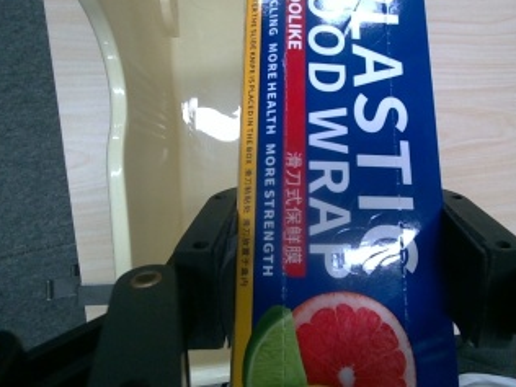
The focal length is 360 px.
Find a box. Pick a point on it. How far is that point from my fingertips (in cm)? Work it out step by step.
Where the fingertips would meet: pixel (329, 214), depth ≈ 11.4 cm
Box: pixel (343, 324), depth ≈ 8.0 cm
Forward = object depth - fingertip depth = 8.0 - 11.4 = -3.4 cm
Right of the fingertips ≈ 0.1 cm
Down from the fingertips ≈ 2.3 cm
Total distance = √(forward² + right² + down²) = √((-3.4)² + 0.1² + 2.3²) = 4.1 cm
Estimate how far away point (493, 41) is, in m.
0.417
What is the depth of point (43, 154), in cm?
91.6
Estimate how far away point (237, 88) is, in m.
0.369
